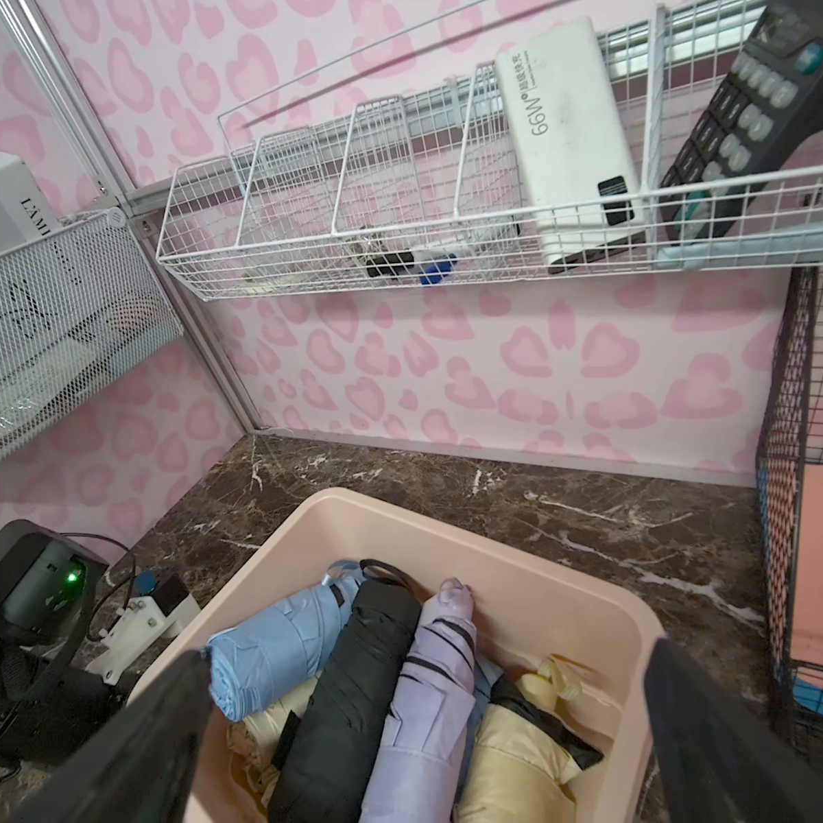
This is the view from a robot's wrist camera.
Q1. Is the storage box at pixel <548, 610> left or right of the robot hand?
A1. Right

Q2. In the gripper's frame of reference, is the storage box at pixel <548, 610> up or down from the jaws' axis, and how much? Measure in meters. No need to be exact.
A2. 0.16 m down

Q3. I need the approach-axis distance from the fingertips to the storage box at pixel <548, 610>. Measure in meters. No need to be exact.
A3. Approx. 0.16 m

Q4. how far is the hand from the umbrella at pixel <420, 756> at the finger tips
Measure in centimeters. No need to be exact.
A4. Approx. 24 cm

